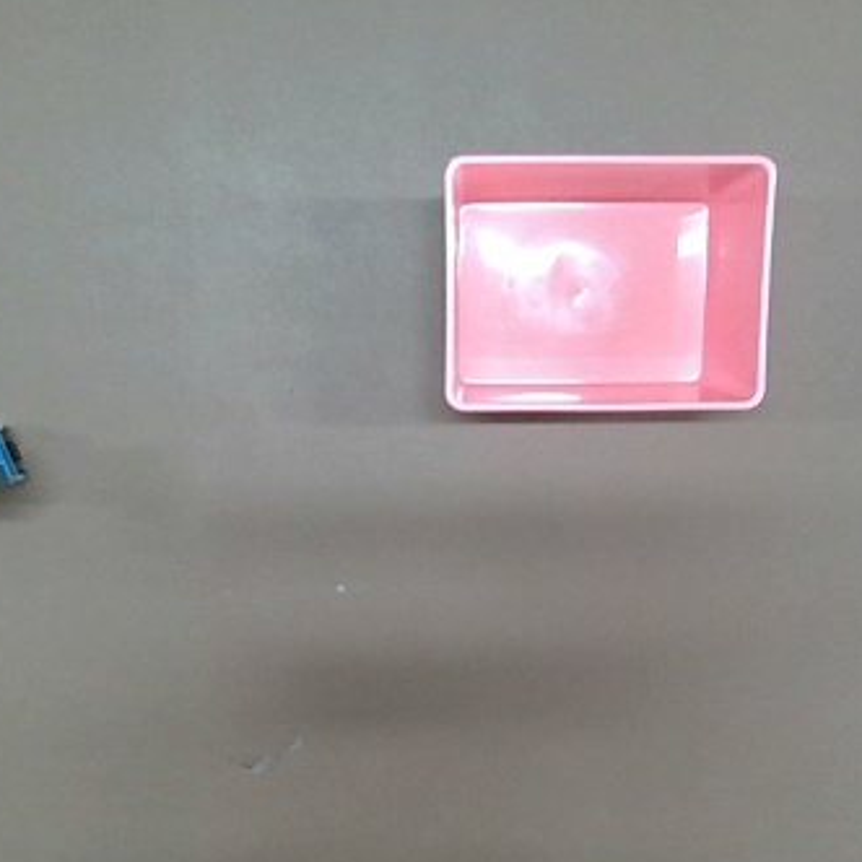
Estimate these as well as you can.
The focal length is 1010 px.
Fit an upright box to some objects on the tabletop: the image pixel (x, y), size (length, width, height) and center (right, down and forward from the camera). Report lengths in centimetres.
1. pink plastic bin: [575, 281]; [14.5, 11.2, 5.7]; [8.1, -6.7, 49.7] cm

